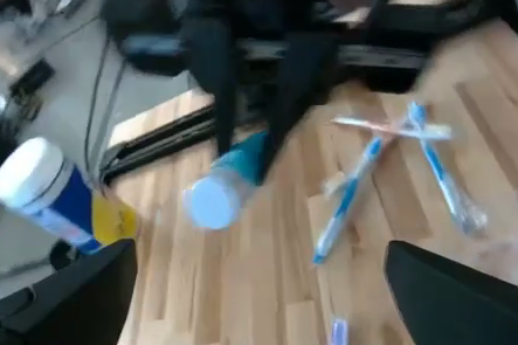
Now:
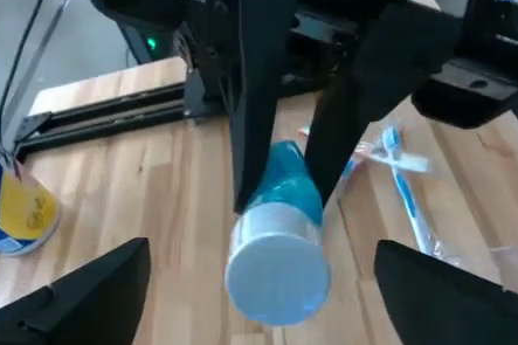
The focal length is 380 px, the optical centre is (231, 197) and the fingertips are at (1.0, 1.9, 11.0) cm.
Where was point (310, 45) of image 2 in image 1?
[272, 60]
